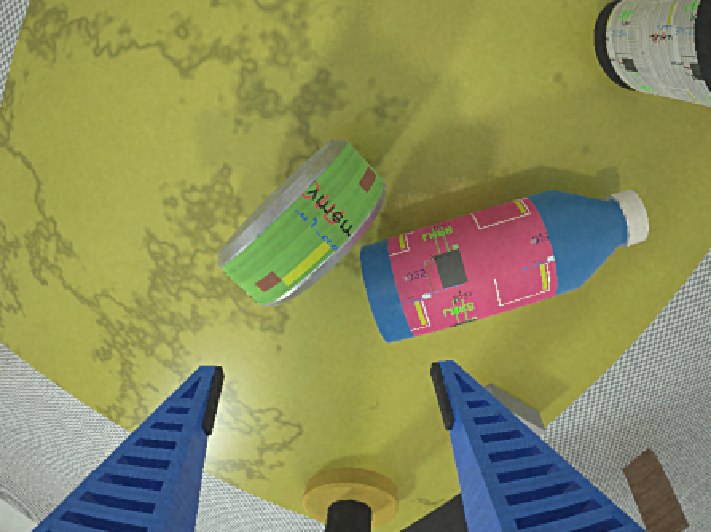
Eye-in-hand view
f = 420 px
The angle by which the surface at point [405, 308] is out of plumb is 83 deg.
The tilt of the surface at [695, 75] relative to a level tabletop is 90 deg.
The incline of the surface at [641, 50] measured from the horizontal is 90 deg.
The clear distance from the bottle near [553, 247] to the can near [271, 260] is 1.8cm.
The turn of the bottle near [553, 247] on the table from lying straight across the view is 20 deg.
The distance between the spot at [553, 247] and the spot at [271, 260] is 13.0cm.
